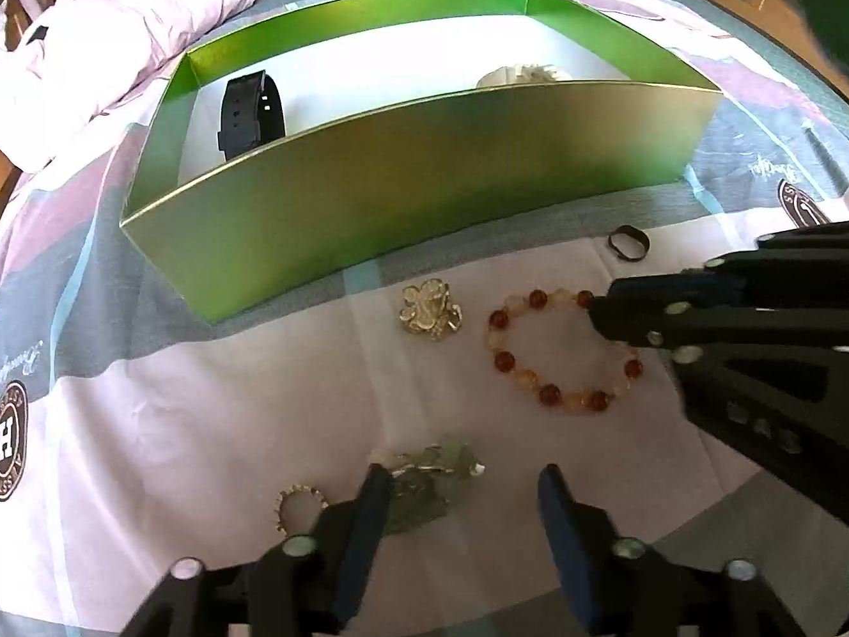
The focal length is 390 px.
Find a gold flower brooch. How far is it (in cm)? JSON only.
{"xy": [429, 309], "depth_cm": 15.4}
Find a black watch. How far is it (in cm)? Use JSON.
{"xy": [250, 111], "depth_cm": 13.4}
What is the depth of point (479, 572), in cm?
12.0
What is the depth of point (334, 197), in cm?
12.5
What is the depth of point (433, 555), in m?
0.122
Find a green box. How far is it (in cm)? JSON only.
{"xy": [399, 185], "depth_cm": 13.3}
